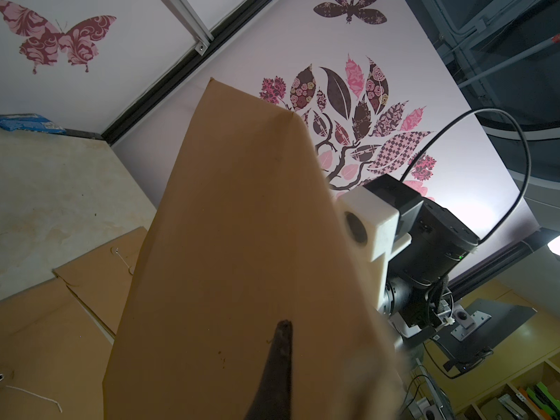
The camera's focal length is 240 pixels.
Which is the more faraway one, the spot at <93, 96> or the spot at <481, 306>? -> It's the spot at <481, 306>.
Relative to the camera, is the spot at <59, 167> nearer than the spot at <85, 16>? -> Nope.
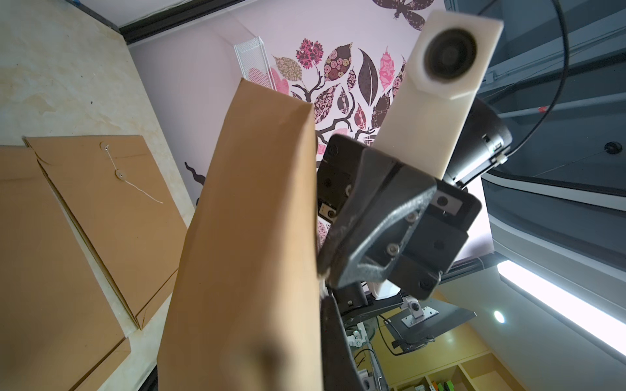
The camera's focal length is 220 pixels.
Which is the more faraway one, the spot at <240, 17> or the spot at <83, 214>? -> It's the spot at <240, 17>.
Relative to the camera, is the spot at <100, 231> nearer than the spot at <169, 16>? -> Yep.
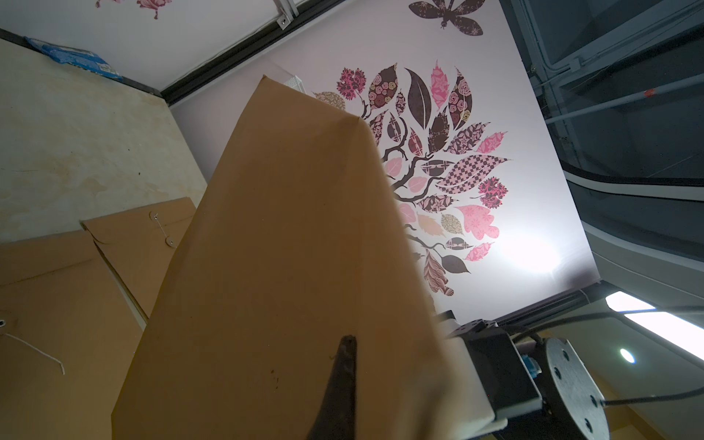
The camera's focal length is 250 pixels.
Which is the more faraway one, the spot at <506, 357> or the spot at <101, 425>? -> It's the spot at <101, 425>.
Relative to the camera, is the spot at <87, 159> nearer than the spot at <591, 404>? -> Nope.
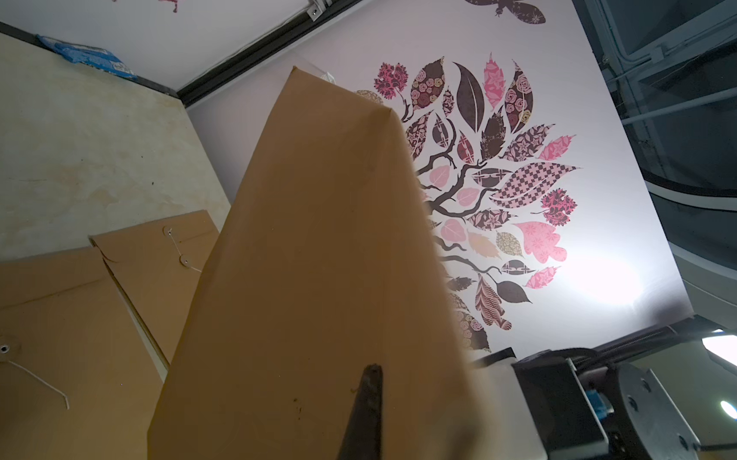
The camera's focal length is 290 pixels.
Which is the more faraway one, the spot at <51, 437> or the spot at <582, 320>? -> It's the spot at <582, 320>.
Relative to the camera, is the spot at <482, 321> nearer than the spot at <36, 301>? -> Nope.
